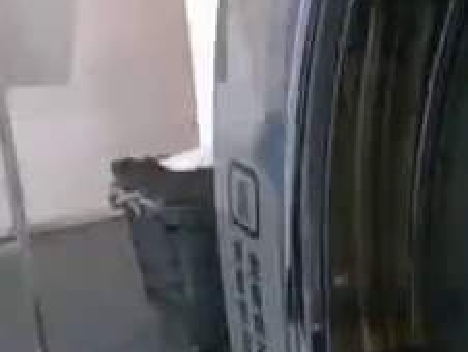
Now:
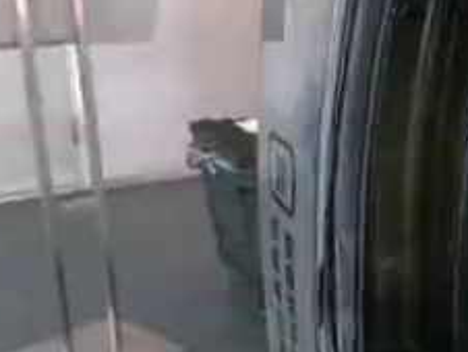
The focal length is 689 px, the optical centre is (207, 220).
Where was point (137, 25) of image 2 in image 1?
[55, 68]
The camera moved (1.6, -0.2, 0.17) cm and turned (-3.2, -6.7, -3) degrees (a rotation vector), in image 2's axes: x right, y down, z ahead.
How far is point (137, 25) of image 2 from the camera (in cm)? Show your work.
In image 1: (55, 68)
Lens distortion: small
Corrected for the turn = (55, 68) rotated by (3.2, 6.7, 3) degrees = (145, 25)
Disparity in x = 145 − 137 = 8 px, too small to triangulate
Depth by eye ≈ 141.4 cm
